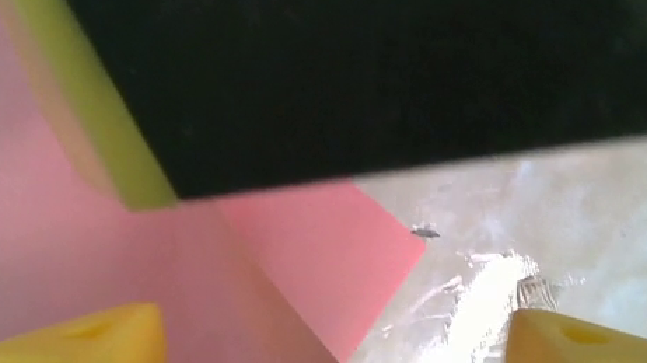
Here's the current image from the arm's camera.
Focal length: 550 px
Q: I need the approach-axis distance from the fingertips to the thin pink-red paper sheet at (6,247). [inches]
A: 1.6 in
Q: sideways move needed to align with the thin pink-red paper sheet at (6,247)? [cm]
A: 8.2 cm to the left
